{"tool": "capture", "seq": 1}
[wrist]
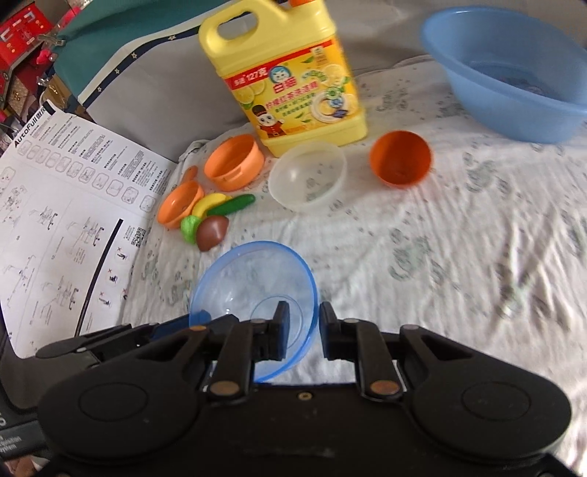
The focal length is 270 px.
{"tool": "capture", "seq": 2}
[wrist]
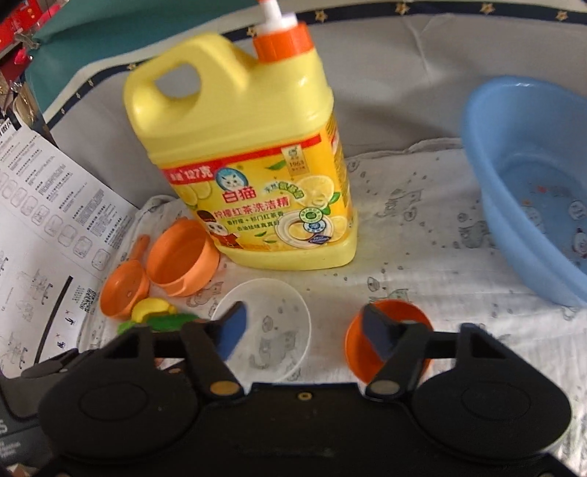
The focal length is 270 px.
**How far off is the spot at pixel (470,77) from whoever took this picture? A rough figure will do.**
approximately 0.22 m

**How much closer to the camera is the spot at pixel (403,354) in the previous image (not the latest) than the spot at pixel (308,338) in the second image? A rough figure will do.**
0.15 m

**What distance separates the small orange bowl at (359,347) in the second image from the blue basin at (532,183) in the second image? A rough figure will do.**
approximately 0.28 m

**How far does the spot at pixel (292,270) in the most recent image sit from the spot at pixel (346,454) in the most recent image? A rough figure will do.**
approximately 0.23 m

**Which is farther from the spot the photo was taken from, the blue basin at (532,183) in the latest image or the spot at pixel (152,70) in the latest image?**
the blue basin at (532,183) in the latest image

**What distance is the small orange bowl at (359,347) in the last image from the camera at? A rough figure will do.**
approximately 0.19 m

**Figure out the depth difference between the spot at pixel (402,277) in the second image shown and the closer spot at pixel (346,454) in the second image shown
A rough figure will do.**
approximately 0.20 m

